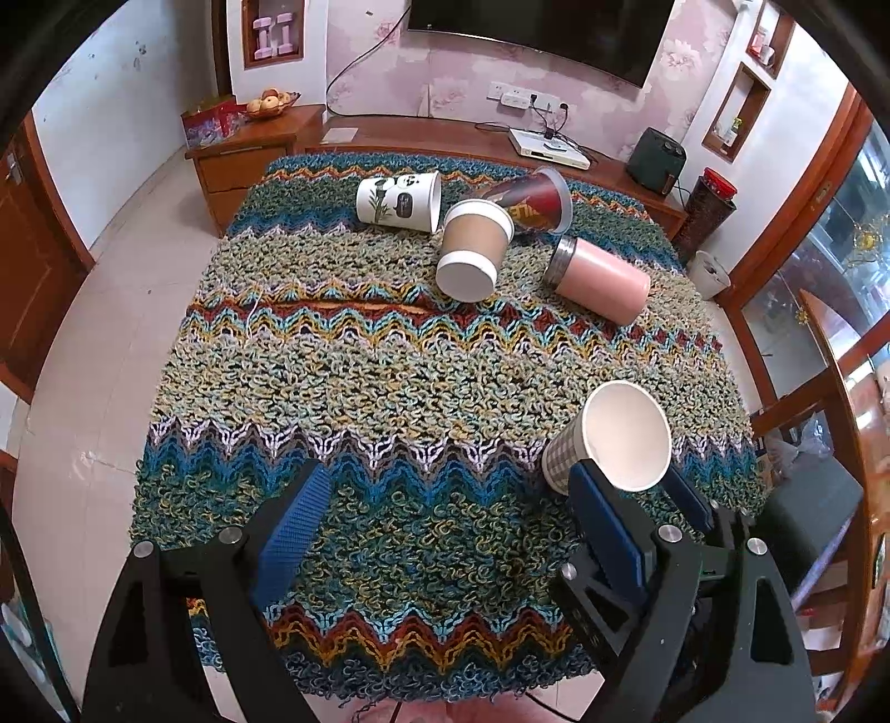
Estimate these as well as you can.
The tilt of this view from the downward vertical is 31°.
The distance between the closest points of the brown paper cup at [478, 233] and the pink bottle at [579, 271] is 44 mm.
